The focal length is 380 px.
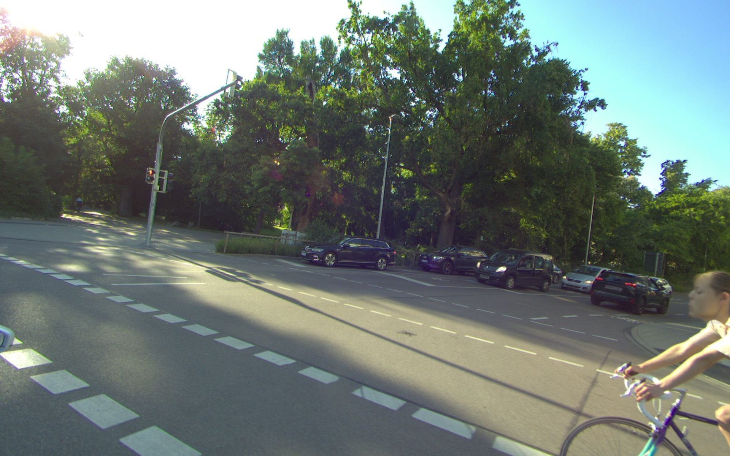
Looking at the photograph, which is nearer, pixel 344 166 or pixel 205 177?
pixel 205 177

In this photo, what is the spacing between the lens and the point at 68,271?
7941 millimetres

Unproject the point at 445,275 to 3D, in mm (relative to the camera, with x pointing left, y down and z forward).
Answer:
(-4214, 1921, 19991)

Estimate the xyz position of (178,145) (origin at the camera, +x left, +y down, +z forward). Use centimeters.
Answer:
(2119, -1011, 4237)

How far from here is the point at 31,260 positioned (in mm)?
8780

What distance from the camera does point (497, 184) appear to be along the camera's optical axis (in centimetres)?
2534

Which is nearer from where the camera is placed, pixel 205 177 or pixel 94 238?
pixel 94 238

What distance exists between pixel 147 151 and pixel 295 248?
36.2m

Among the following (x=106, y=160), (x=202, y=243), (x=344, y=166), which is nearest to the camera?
(x=202, y=243)

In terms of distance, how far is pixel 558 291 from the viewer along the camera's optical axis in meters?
19.6

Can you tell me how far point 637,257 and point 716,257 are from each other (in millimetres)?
18179

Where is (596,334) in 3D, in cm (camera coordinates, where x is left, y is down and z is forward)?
(-561, 227, 915)

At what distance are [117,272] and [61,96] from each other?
123 feet

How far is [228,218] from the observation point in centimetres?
5143

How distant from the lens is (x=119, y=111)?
40933mm

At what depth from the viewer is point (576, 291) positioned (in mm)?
21880

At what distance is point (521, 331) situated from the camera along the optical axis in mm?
8080

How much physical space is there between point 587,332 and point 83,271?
1170cm

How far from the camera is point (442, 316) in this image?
28.0ft

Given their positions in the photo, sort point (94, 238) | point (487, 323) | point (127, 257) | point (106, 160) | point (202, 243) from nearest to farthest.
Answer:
1. point (487, 323)
2. point (127, 257)
3. point (94, 238)
4. point (202, 243)
5. point (106, 160)

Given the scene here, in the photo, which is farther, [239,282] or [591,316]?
[591,316]

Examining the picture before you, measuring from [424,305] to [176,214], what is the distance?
195 ft

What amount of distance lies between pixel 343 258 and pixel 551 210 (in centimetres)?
2345
